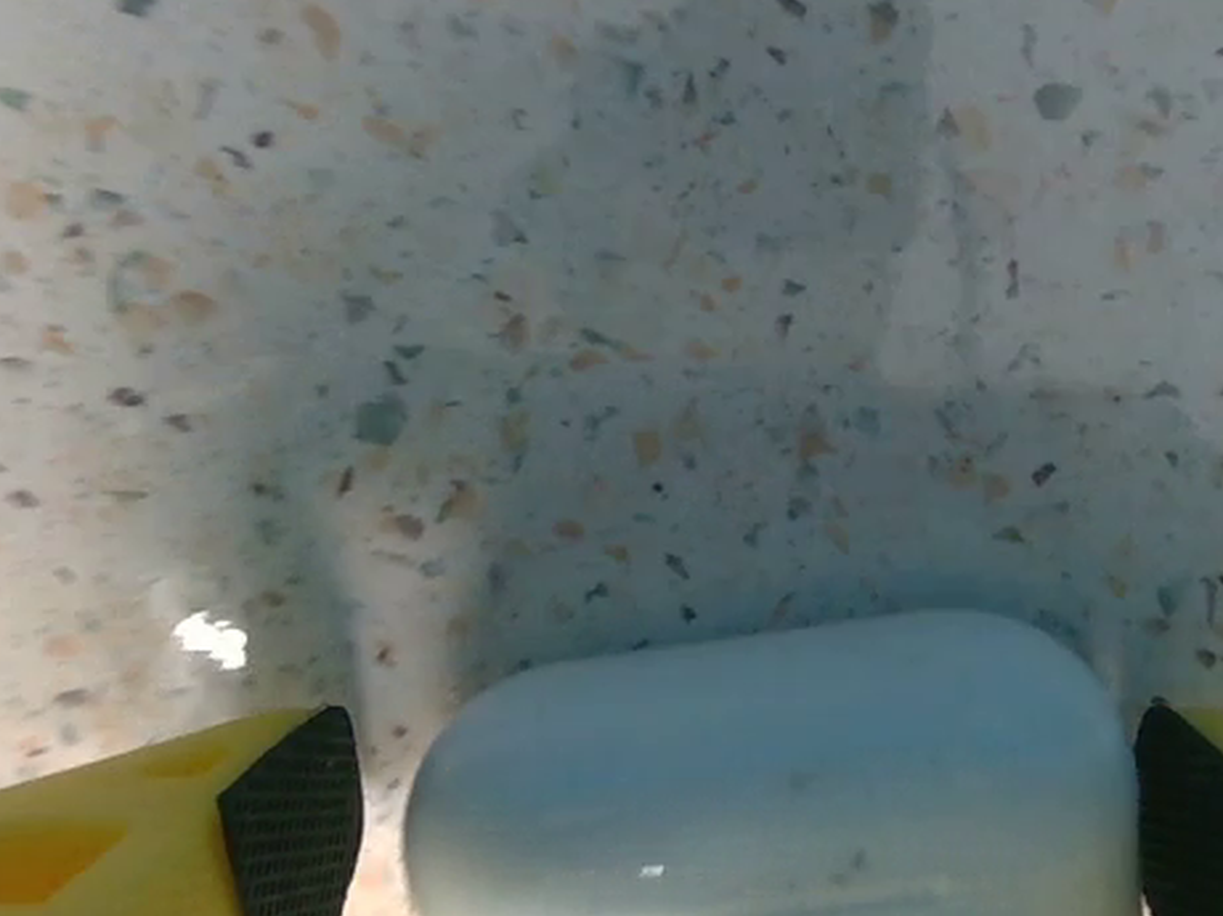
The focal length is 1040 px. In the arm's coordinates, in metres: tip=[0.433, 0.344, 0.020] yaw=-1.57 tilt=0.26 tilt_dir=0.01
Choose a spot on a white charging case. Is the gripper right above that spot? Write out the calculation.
White charging case: pixel (775, 803)
Where the gripper would land: (740, 760)
Error right in the image ≈ 0.003 m
Error up in the image ≈ 0.004 m
Image right, in the arm's axes = (cos(yaw), sin(yaw)) = (cos(-1.57), sin(-1.57)) = (0.001, -1.000)
Image up, in the arm's axes = (-sin(yaw), cos(yaw)) = (1.000, 0.001)
Move = error right × image right + error up × image up = 0.003 × (0.001, -1.000) + 0.004 × (1.000, 0.001) = (0.004, -0.003) m
New position = tip + move = (0.433, 0.344) + (0.004, -0.003) = (0.437, 0.341) m
Distance to move = √(0.004² + (-0.003)²) = 0.005 m
Lined up (within 0.02 m)? 0.005 < 0.02, so yes
